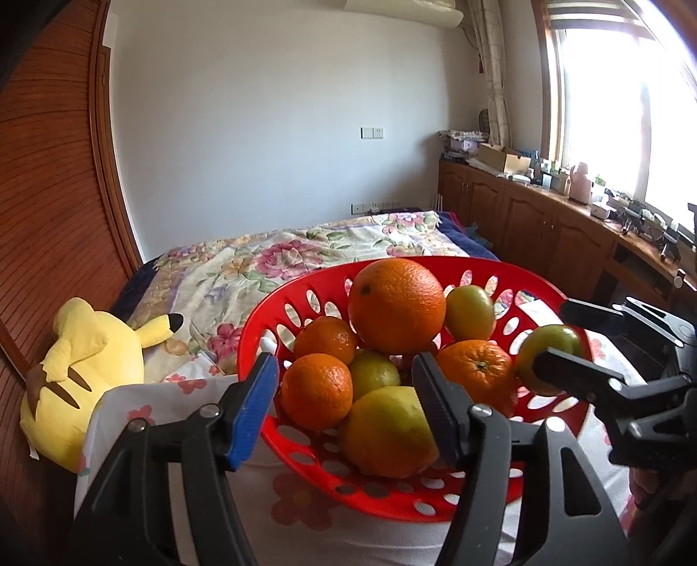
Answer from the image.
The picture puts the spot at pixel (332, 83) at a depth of 1452 mm.
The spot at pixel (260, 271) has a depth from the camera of 964 mm.
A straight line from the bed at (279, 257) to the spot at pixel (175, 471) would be 933 mm long.
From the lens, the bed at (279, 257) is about 1036 mm away.
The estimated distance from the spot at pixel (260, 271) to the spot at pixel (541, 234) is 1422 mm.
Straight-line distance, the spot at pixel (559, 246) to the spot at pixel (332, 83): 1744 mm.
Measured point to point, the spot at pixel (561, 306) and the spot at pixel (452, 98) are 2276 mm apart.
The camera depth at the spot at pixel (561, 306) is 146 mm.
